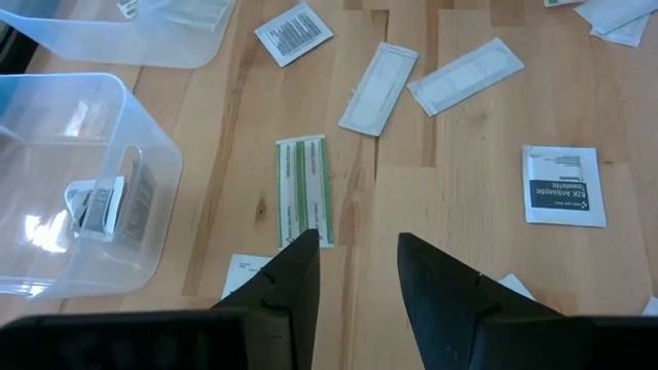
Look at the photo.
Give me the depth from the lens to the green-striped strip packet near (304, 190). approximately 0.252 m
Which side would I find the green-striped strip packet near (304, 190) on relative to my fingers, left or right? left
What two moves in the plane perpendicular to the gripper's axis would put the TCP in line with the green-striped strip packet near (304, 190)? 0.031 m left; 0.033 m down
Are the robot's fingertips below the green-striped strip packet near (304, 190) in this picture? yes
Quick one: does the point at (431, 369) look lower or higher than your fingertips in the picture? lower
